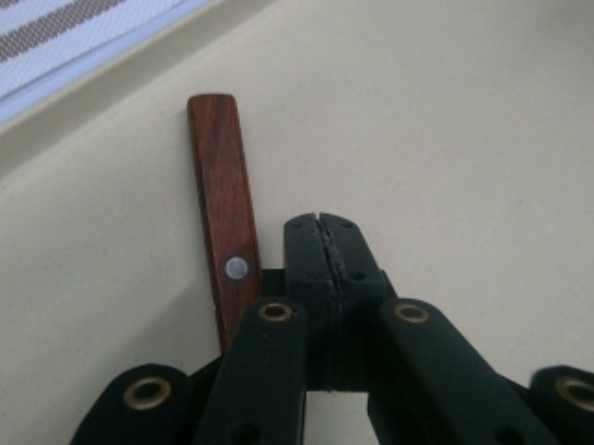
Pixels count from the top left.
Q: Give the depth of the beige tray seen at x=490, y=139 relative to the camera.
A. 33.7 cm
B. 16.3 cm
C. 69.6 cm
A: B
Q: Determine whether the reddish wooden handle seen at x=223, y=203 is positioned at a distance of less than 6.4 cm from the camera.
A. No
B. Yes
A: A
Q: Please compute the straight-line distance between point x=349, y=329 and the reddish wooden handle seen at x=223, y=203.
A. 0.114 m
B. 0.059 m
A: B
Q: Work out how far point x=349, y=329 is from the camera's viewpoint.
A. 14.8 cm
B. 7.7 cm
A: B
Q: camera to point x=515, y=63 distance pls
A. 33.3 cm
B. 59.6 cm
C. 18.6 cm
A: C
